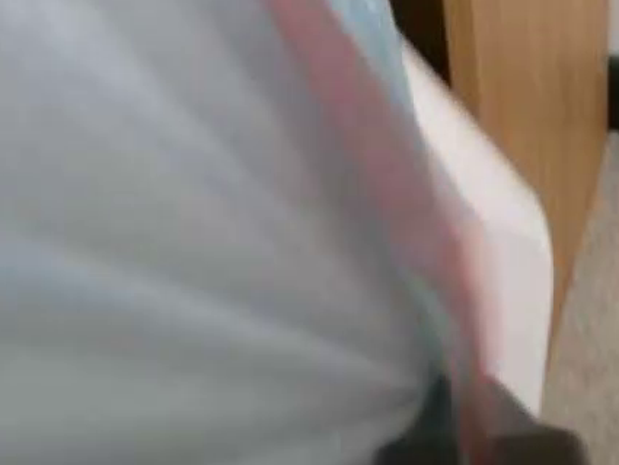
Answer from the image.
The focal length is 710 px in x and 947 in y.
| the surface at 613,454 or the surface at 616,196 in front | surface at 613,454 |
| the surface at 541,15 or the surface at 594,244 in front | surface at 541,15 |
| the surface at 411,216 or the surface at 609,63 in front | surface at 411,216 |
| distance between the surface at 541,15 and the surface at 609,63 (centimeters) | 22.7 |
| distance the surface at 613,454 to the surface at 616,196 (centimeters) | 20.5 |
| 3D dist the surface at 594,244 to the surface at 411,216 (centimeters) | 44.1 |
